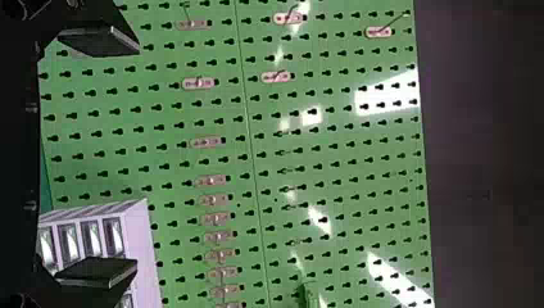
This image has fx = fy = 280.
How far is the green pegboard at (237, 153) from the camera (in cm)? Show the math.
Physical span ≈ 99.7 cm
Opposite edges: (47, 155), (423, 152)
Span in the image = √((423 - 47)² + (155 - 152)²) = 376 px
Depth = focal length · physical span / span in the image = 280 · 99.7 / 376 = 74.2 cm
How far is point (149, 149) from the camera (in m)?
0.69
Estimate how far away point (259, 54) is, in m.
0.72
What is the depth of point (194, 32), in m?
0.69
